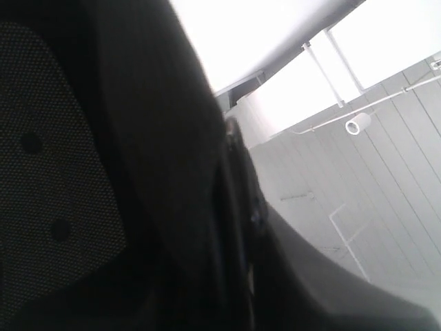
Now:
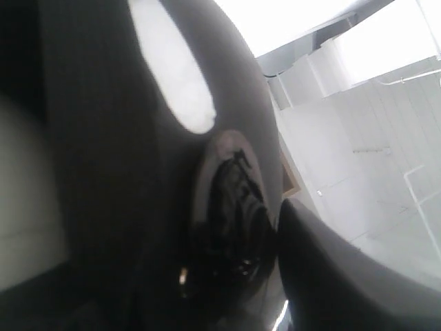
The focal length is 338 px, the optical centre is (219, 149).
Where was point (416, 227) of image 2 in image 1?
[349, 266]
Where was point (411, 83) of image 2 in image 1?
[320, 130]
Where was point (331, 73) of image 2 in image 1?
[249, 127]
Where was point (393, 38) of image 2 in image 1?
[298, 92]
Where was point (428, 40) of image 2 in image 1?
[328, 91]
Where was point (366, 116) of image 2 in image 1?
[287, 164]
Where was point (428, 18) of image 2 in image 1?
[325, 73]
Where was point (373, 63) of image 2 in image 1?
[285, 115]
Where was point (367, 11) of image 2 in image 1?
[272, 70]
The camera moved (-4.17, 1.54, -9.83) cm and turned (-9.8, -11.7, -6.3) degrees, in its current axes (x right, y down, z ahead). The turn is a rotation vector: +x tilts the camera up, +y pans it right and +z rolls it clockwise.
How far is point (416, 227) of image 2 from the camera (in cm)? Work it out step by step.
Same point in image 1: (349, 266)
Lens distortion: small
With the camera's turn undone = (349, 266) rotated by (9.8, 11.7, 6.3) degrees = (415, 231)
Shift in y = 231 − 227 = 4 px, too small to triangulate
Depth by eye ≈ 459.0 cm
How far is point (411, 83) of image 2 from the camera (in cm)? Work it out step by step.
Same point in image 1: (320, 130)
Lens distortion: small
With the camera's turn undone = (320, 130) rotated by (9.8, 11.7, 6.3) degrees = (410, 83)
Shift in x = 410 − 411 = -1 px, too small to triangulate
Depth by eye ≈ 374.5 cm
